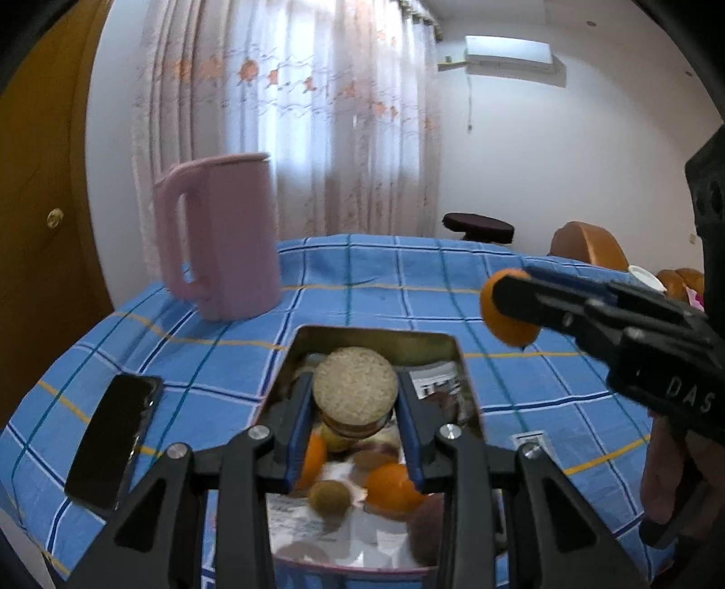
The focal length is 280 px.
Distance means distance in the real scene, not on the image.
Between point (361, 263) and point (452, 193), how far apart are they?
2364 millimetres

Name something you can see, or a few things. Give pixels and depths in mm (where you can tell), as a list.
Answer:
- dark stool (478, 227): 1879 mm
- pink pitcher (222, 236): 300 mm
- black phone (113, 435)
- cork lid (356, 385): 104 mm
- kiwi (330, 497): 135 mm
- open metal tin (376, 335): 254 mm

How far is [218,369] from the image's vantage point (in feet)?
0.85

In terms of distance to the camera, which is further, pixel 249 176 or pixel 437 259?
pixel 437 259

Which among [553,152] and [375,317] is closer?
[375,317]

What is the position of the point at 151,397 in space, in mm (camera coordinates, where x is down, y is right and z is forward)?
(84, -196, 205)

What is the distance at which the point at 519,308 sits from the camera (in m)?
0.11

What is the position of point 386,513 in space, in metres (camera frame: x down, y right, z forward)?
(0.132, 0.021, 0.143)

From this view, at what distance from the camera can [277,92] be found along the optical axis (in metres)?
0.86

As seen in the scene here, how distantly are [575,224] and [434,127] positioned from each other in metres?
1.48

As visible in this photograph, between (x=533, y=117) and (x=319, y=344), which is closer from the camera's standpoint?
(x=319, y=344)

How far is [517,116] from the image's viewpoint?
169.7cm

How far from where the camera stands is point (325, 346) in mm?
263

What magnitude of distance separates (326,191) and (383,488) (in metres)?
1.41

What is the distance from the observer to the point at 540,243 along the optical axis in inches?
82.29

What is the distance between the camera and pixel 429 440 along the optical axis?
0.07 meters

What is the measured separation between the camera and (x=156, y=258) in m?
0.68

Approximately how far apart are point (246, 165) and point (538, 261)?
0.50 meters
